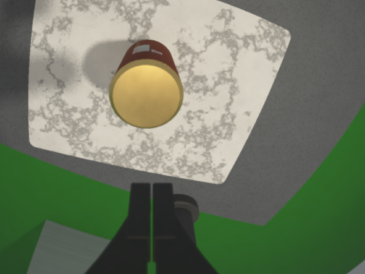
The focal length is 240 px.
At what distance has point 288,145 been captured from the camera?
0.407 m

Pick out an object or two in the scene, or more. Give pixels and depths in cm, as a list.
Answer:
- can [146, 86]: 19.3 cm

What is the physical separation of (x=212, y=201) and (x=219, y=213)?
0.048m

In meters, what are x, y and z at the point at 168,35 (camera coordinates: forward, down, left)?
(0.284, -0.130, 0.015)

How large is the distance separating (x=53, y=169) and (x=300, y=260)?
254.6 centimetres

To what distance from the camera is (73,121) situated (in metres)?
0.331

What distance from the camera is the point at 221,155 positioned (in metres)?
0.397

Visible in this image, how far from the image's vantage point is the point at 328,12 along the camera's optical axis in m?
0.284

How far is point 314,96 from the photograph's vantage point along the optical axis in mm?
359

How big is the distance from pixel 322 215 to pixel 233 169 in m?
1.811

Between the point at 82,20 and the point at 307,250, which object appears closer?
the point at 82,20

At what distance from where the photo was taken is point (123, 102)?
19.8 cm

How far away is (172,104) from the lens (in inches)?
8.04

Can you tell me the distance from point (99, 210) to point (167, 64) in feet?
4.481

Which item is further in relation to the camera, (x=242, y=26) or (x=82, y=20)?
(x=242, y=26)

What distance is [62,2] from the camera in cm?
23.9

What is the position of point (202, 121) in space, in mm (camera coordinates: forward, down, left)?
(358, -23, -30)
